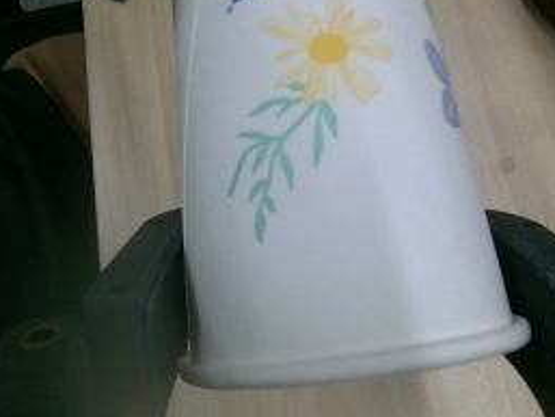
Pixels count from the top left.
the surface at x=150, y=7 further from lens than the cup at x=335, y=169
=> yep
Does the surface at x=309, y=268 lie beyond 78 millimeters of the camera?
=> nope
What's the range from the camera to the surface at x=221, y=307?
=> around 6.0 centimeters
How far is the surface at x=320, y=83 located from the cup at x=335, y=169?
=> around 1.2 centimeters
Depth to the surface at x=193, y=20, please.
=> around 7.4 centimeters
